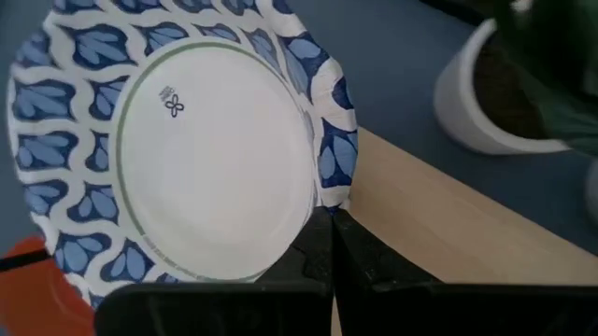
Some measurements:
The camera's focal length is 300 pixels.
Find the distance between the spot at (546,243) and the camera. A rough figure will do.

It's roughly 20 cm from the lens.

How far is the spot at (505,260) from the spot at (132,184)? A rough figure will do.

Straight line: 25 cm.

how far away is the spot at (132,184) from the camera in this shot
A rough figure will do.

It's about 18 cm away.

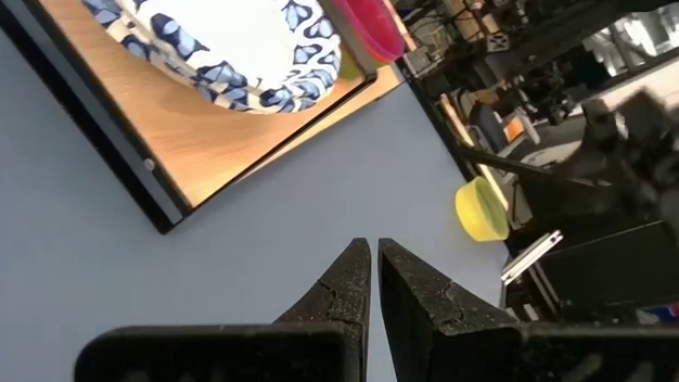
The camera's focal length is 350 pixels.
Find the distance between the spot at (272,26) and the camera. A rough figure will do.

It's roughly 29 cm from the lens.

How far is the spot at (264,35) from the spot at (387,69)? A rough figure will do.

Straight line: 28 cm.

how far away is the spot at (387,69) from the camera in this shot
A rough figure will do.

It's about 52 cm away.

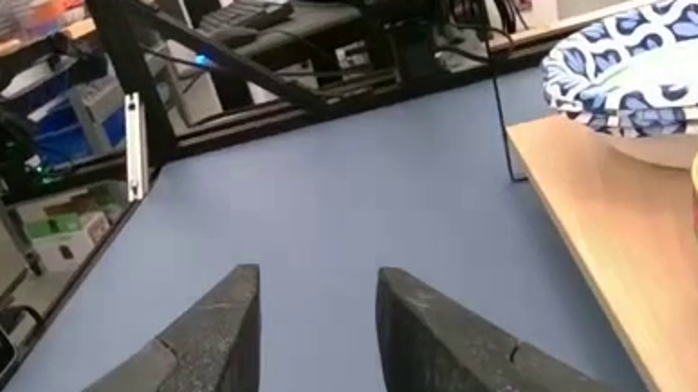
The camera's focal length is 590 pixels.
Find the distance between the spot at (585,40) and the camera. A rough figure will do.

It's roughly 43 cm from the lens.

How far is the spot at (110,53) from the spot at (379,188)? A rough figure will do.

Straight line: 42 cm.

how far away is the spot at (233,11) from the camera in this shot
A rough figure will do.

It's about 135 cm away.

